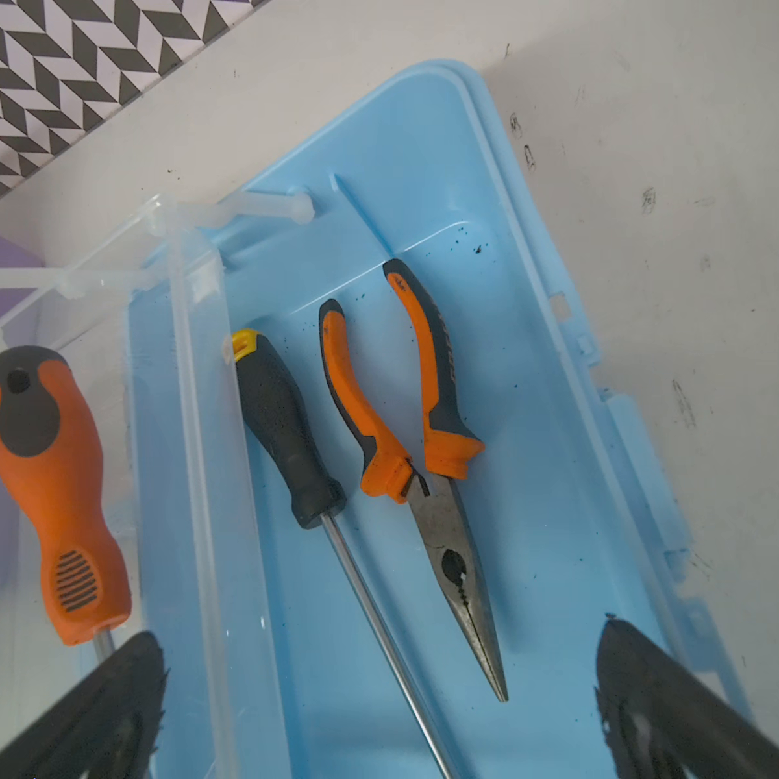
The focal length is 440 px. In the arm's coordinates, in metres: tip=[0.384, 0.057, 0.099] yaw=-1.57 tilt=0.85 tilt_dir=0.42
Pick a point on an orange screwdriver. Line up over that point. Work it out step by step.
Orange screwdriver: at (45, 450)
Where the gripper would land: (441, 600)
Error right in the picture ≈ -0.102 m
Error up in the picture ≈ 0.046 m
Picture right, in the arm's axes = (cos(yaw), sin(yaw)) = (cos(-1.57), sin(-1.57)) = (0.001, -1.000)
Picture up, in the arm's axes = (-sin(yaw), cos(yaw)) = (1.000, 0.001)
Move = error right × picture right + error up × picture up = -0.102 × (0.001, -1.000) + 0.046 × (1.000, 0.001) = (0.046, 0.102) m
Target = tip + move = (0.384, 0.057) + (0.046, 0.102) = (0.430, 0.159) m
Length of the move = √(0.046² + 0.102²) = 0.112 m
Lined up already (within 0.02 m)? 0.112 ≥ 0.02, so no
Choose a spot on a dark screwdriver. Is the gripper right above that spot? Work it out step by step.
Dark screwdriver: at (274, 412)
Where the gripper would land: (441, 600)
Error right in the picture ≈ -0.067 m
Error up in the picture ≈ 0.073 m
Picture right, in the arm's axes = (cos(yaw), sin(yaw)) = (cos(-1.57), sin(-1.57)) = (0.001, -1.000)
Picture up, in the arm's axes = (-sin(yaw), cos(yaw)) = (1.000, 0.001)
Move = error right × picture right + error up × picture up = -0.067 × (0.001, -1.000) + 0.073 × (1.000, 0.001) = (0.073, 0.067) m
Target = tip + move = (0.384, 0.057) + (0.073, 0.067) = (0.457, 0.124) m
Length of the move = √(0.073² + 0.067²) = 0.099 m
Lined up (within 0.02 m)? 0.099 ≥ 0.02, so no
